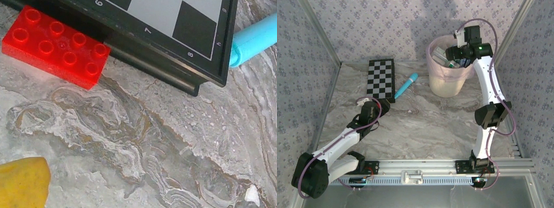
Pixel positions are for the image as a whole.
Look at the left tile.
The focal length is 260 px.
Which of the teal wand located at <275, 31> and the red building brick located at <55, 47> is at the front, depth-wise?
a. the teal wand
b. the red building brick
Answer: b
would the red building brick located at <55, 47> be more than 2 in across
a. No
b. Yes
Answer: a
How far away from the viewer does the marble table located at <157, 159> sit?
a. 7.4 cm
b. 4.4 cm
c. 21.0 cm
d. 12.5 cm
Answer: c
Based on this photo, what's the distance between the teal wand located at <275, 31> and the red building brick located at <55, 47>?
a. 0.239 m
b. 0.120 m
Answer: a
